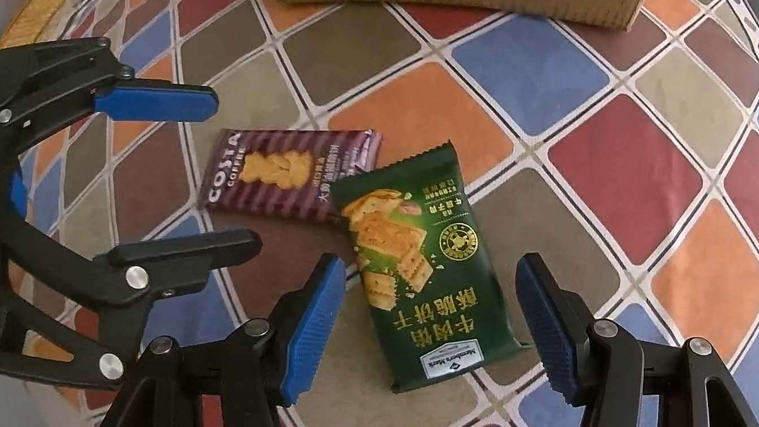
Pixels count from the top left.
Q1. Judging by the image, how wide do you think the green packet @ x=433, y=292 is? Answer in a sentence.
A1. The physical width of the green packet @ x=433, y=292 comes out to 45 millimeters.

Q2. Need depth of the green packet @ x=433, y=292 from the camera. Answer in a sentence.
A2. The distance between the camera and the green packet @ x=433, y=292 comes out to 114 millimeters.

